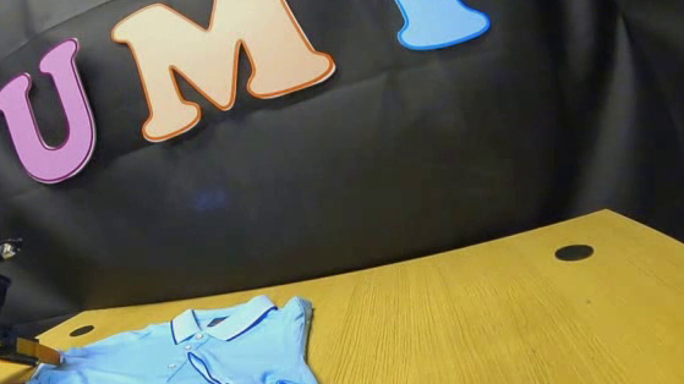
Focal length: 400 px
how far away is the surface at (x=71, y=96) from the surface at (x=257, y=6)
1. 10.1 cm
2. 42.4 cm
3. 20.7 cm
2.
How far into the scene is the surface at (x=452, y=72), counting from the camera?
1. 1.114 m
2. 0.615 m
2.
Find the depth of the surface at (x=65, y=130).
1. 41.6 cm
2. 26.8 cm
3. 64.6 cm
3.
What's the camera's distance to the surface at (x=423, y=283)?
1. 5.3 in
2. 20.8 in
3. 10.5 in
2.
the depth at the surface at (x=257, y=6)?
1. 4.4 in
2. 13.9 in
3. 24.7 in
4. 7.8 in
3.
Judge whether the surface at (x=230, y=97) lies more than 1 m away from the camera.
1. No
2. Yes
1.
